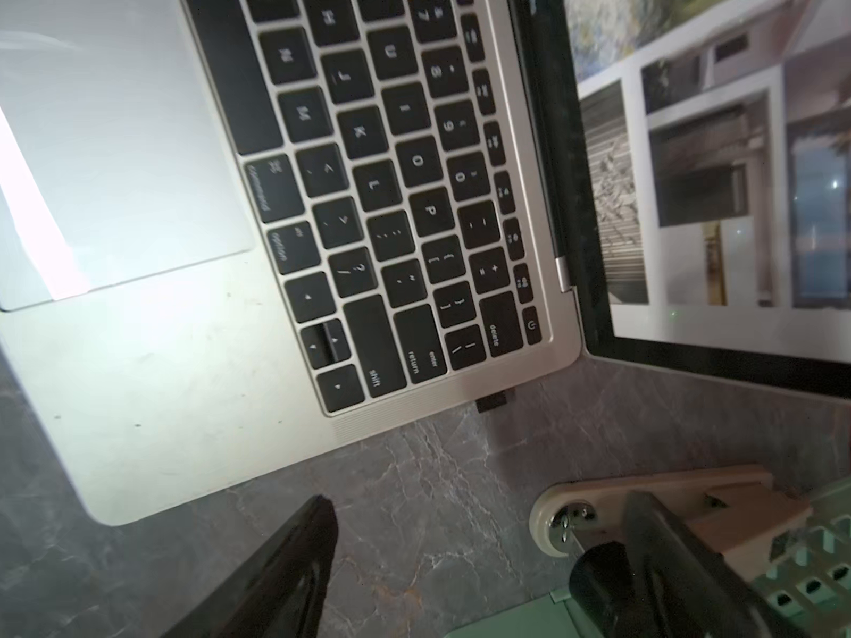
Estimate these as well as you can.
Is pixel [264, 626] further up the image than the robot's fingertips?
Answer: Nope.
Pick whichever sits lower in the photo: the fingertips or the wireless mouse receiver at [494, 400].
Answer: The fingertips are lower in the photo.
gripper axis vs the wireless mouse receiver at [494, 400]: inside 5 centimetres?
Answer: Yep.
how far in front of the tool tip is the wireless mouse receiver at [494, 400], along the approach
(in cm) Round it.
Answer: Looks like 8 centimetres.
